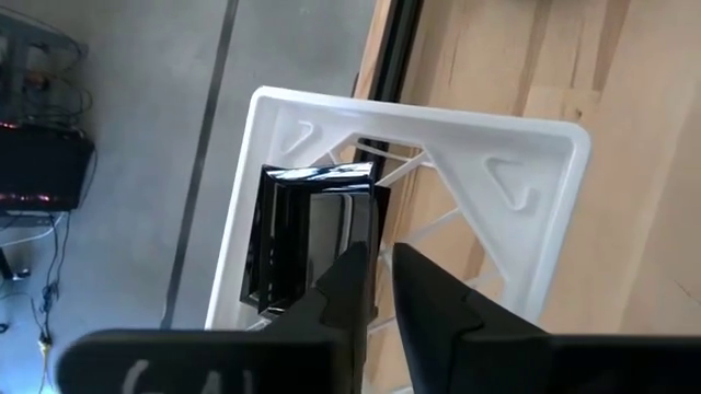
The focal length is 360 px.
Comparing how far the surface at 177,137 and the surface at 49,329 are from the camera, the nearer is the surface at 177,137.
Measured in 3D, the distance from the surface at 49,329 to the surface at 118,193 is 120 centimeters.
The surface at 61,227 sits 239 centimeters from the camera.
